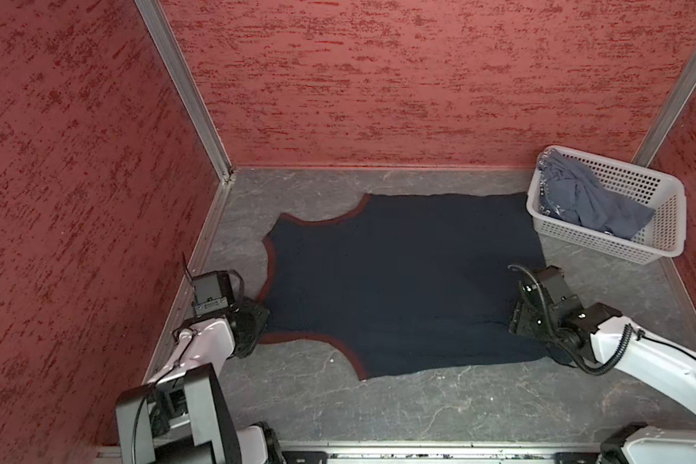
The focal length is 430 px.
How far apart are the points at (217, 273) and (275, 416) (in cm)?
30.2
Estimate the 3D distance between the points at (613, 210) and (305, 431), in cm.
87.1
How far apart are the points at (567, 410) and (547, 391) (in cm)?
4.8
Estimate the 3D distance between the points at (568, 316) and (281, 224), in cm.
72.9
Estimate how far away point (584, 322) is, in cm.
63.3
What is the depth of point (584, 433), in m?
0.80
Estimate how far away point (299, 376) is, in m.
0.87
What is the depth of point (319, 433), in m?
0.80
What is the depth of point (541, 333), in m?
0.76
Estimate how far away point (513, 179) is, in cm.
123.1
